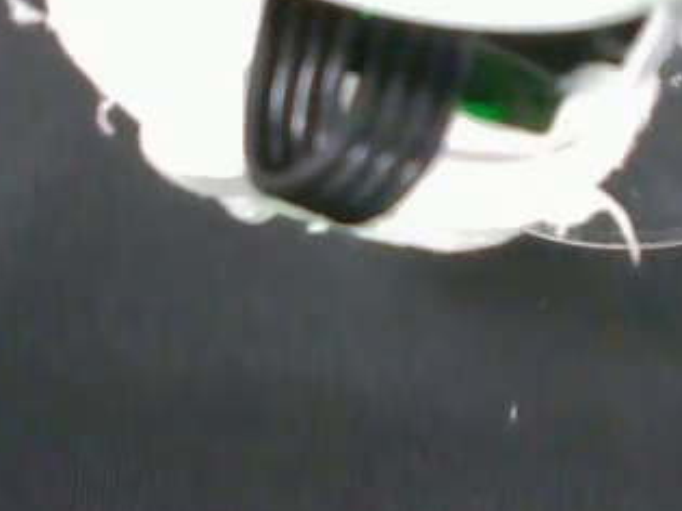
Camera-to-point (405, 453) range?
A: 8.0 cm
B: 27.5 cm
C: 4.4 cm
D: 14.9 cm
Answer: D
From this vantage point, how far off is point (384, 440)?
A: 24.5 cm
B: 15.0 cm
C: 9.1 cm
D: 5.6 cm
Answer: B
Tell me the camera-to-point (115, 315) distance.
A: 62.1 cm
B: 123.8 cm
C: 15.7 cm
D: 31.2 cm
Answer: C
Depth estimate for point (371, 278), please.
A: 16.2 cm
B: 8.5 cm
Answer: A
